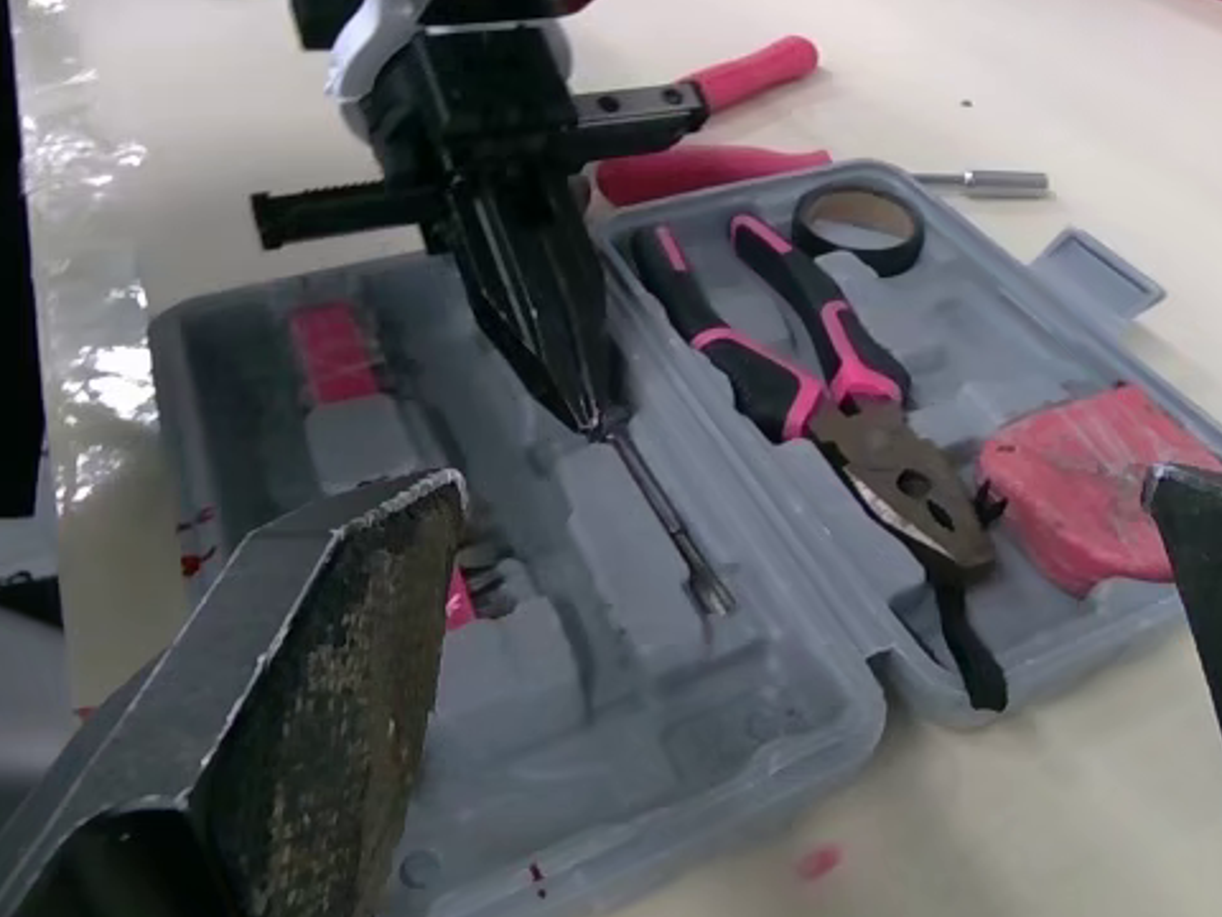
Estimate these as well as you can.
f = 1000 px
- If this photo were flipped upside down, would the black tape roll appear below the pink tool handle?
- no
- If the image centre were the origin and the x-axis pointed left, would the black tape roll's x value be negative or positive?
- negative
